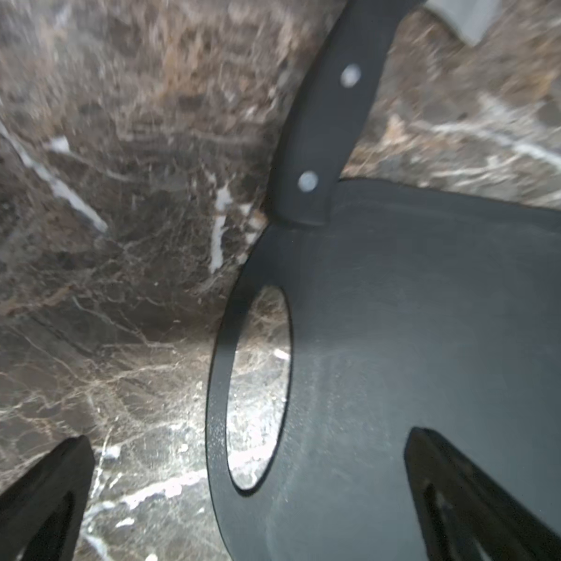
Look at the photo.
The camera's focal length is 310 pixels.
### fingers to the board at 479,316 how far
(in m) No need to be exact.
Around 0.15 meters

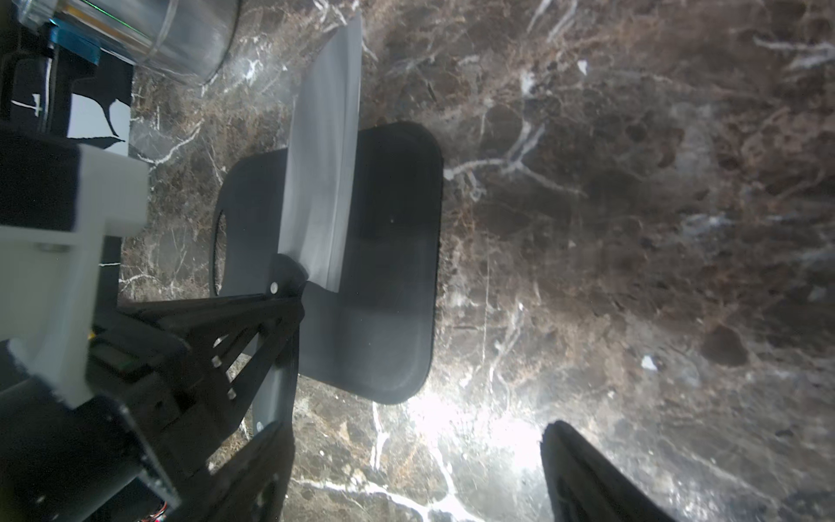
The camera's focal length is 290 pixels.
### fingers to the cutting board at 389,271 how far
(in m) No need to be exact.
Around 0.13 meters

